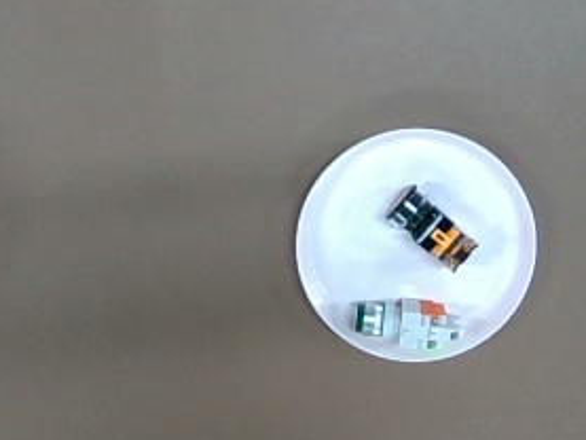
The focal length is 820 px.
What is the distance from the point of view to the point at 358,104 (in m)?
0.632

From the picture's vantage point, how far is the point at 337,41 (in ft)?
2.048

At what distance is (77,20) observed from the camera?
2.091 feet

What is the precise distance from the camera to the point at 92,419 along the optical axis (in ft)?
2.293

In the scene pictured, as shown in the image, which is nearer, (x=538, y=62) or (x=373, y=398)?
(x=538, y=62)

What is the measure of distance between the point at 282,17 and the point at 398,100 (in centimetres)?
10.9

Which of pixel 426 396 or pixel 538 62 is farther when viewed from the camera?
pixel 426 396

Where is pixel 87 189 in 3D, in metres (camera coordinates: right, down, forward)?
(-0.165, -0.025, 0.662)

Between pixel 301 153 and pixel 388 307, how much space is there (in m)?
0.139

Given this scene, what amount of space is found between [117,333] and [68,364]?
2.05 inches

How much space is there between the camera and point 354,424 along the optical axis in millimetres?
681

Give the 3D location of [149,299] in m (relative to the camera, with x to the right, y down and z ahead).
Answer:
(-0.118, 0.065, 0.675)

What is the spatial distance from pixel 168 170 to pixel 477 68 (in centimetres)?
25.3

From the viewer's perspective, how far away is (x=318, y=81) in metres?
0.631

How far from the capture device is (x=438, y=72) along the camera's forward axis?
0.623 m

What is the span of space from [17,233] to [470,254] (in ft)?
1.201

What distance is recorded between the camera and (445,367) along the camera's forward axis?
2.182ft

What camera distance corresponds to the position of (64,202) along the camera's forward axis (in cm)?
66.5

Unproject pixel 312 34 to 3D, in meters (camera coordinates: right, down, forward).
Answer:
(0.015, -0.141, 0.625)

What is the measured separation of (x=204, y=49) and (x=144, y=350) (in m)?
0.251
